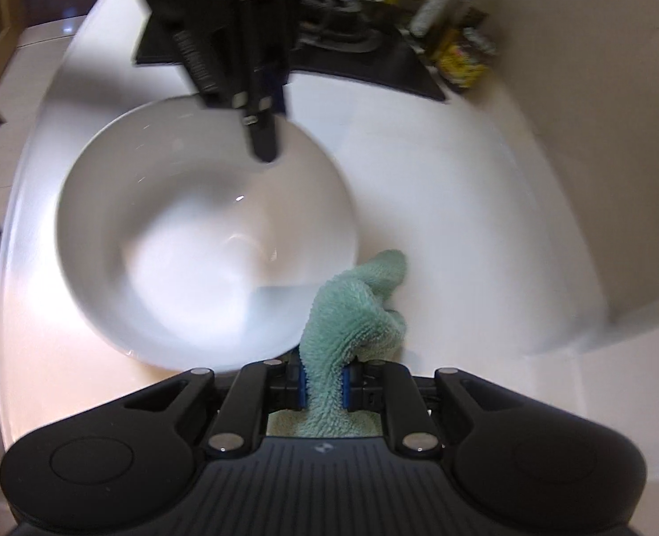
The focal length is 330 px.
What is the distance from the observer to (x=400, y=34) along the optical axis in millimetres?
449

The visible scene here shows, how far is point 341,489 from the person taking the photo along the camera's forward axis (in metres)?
0.04

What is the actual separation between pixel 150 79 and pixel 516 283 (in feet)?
1.38

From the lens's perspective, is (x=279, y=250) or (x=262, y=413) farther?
(x=279, y=250)

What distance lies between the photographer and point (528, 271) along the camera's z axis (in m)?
0.33

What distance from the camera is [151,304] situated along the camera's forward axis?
173 mm

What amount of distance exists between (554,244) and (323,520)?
1.526 feet

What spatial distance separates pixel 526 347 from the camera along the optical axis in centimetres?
29.0

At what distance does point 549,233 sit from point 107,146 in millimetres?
493

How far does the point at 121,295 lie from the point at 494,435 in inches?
7.36

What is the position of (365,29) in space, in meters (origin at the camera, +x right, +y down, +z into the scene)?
(0.055, -0.345, 0.388)

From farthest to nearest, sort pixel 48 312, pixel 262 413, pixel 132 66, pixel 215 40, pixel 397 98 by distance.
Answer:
pixel 397 98, pixel 132 66, pixel 48 312, pixel 215 40, pixel 262 413

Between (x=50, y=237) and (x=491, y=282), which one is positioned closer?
(x=50, y=237)

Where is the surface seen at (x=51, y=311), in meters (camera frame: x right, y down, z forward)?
(-0.171, 0.028, 0.150)

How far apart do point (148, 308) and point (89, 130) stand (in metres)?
0.16

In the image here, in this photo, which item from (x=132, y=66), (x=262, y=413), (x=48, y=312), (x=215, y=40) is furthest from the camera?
(x=132, y=66)

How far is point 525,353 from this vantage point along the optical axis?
0.29 m

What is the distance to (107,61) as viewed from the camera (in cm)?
22.6

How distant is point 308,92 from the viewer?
302mm

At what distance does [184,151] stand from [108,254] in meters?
0.08

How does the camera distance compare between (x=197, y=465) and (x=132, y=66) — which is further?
(x=132, y=66)

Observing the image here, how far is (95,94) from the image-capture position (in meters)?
0.21

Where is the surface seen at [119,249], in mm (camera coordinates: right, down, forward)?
(-127, -11, 172)
